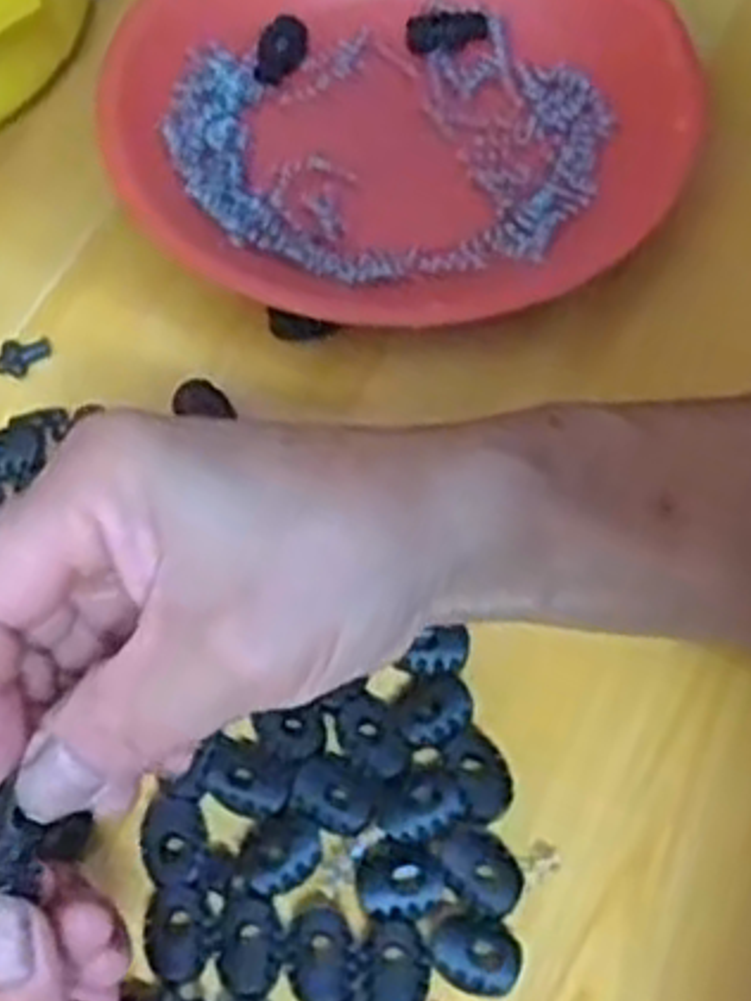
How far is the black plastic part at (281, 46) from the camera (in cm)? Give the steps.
Edge pixels: (279, 14), (279, 86)
Actual size ≈ 2.6 cm
Apparent size = 86 − 14 = 72 px
Focal length ≈ 1410 px
Distance = focal length × actual size ÷ apparent size = 1410 × 2.6 ÷ 72 = 50.9 cm
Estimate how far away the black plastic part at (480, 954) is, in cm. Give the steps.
Edge pixels: (429, 954), (521, 954)
Actual size ≈ 2.2 cm
Apparent size = 521 − 429 = 92 px
Distance = focal length × actual size ÷ apparent size = 1410 × 2.2 ÷ 92 = 33.7 cm
